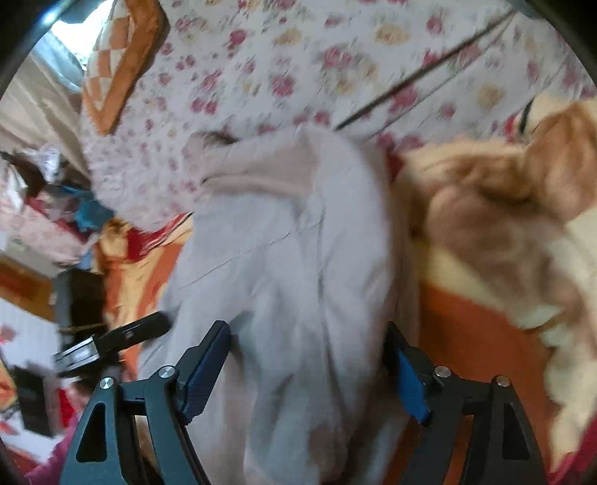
pixel column 231, row 100 depth (cm)	21.5
distance pixel column 272, row 111 to pixel column 231, row 100 (cm)	6.4
Distance (pixel column 114, row 248, pixel column 391, row 105) (cm)	81.3
viewer distance to pixel column 114, row 248 (cm)	57.7
